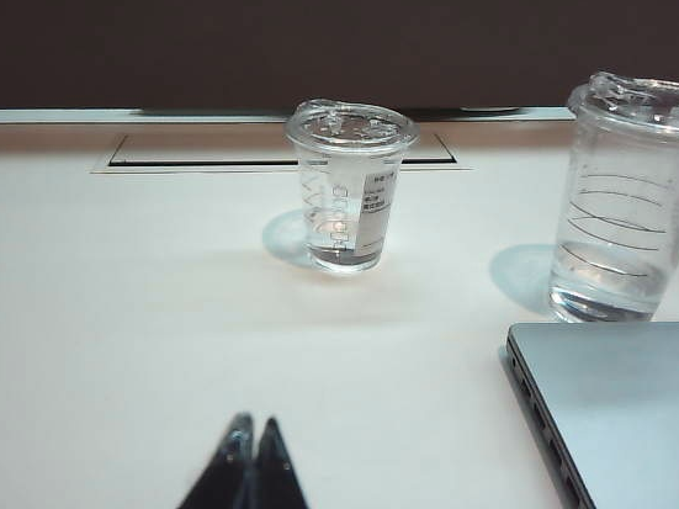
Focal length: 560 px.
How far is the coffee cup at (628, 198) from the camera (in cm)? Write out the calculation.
Physical span ≈ 14.8 cm
Edge pixels: (615, 319), (641, 79)
Span in the image = √((641 - 615)² + (319 - 79)²) = 241 px
Distance from the camera = focal length · physical span / span in the image = 560 · 14.8 / 241 = 34.4 cm
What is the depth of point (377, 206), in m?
0.39
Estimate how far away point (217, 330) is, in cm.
36.3
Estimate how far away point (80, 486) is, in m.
0.26
